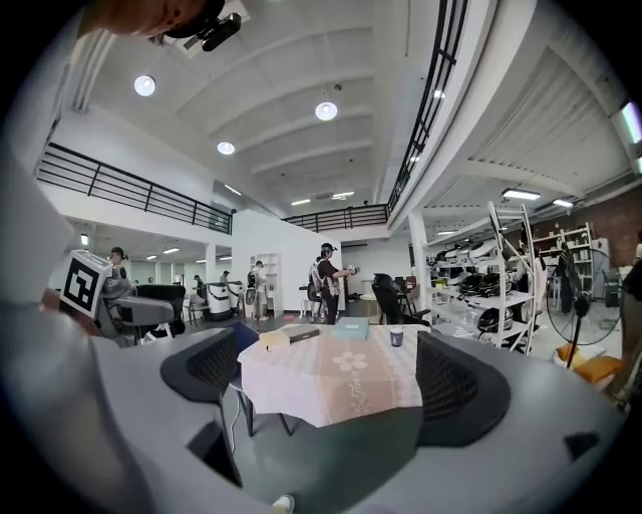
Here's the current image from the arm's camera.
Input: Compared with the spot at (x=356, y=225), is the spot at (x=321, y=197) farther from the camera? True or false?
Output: true
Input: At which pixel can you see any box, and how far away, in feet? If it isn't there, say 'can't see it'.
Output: (x=351, y=326), 3 feet
